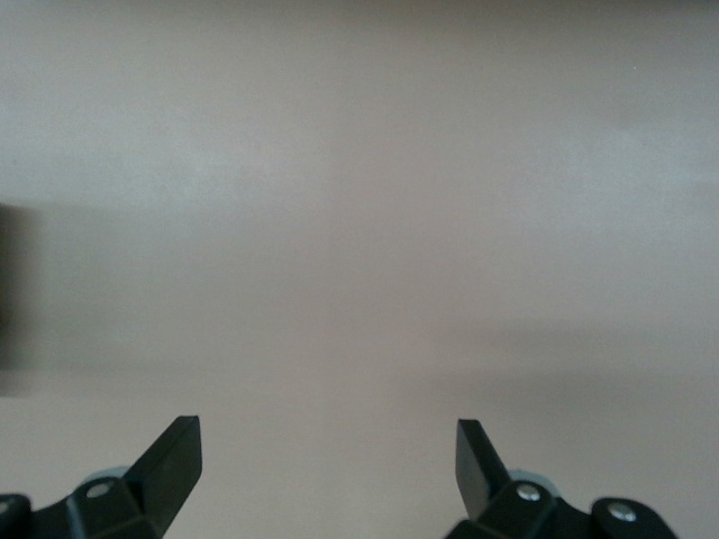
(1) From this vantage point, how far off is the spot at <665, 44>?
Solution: 52.2cm
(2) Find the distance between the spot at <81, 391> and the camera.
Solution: 56.8cm
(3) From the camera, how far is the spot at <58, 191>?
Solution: 54.8cm
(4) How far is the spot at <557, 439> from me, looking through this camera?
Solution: 56.4cm
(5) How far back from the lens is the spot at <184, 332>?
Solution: 56.0cm
